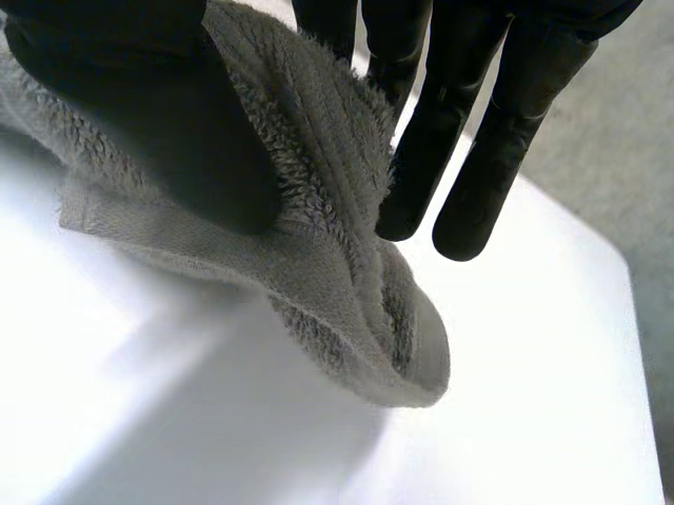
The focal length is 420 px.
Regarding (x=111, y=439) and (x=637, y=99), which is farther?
(x=637, y=99)

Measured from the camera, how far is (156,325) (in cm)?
23.9

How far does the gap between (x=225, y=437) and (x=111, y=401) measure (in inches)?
2.40

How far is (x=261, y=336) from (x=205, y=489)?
0.296 feet

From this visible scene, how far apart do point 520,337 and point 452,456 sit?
0.164 m

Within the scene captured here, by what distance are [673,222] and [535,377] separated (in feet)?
1.489

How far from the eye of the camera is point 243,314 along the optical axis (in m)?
0.268

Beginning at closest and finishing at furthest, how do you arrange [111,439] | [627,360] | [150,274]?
[111,439] → [150,274] → [627,360]

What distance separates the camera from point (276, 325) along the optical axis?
0.273 metres

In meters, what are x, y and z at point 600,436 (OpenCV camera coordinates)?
(0.235, 0.165, 0.361)

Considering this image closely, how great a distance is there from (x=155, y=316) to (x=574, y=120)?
2.124 ft

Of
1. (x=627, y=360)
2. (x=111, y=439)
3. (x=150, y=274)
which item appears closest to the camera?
(x=111, y=439)

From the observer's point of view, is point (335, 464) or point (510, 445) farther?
point (510, 445)

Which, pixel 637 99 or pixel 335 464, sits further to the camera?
pixel 637 99

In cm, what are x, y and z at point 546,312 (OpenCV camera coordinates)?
(23.0, 6.9, 44.5)

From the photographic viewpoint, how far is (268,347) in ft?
0.858

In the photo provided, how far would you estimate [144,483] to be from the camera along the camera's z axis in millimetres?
192

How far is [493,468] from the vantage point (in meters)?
0.286

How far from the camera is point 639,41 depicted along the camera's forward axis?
54.4 cm

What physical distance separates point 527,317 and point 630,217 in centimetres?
37.3

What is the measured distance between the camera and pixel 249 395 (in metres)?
0.239

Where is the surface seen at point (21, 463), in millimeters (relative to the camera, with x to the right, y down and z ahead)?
(-135, 93, 178)

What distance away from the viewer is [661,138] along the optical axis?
0.583 meters
